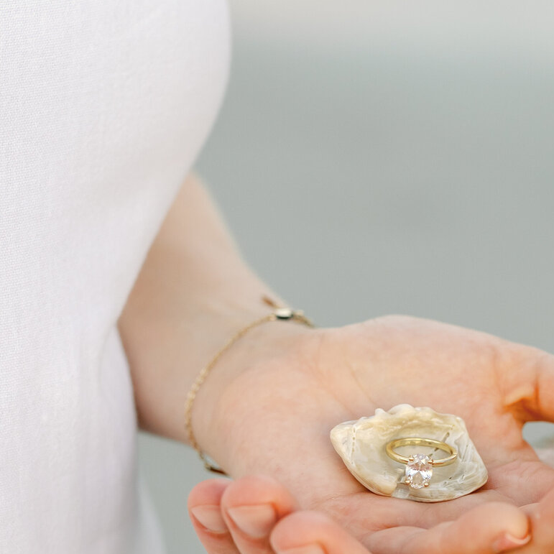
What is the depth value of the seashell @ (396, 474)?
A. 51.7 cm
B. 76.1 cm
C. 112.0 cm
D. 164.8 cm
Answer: A
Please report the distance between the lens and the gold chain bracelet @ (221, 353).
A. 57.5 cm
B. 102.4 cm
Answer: A
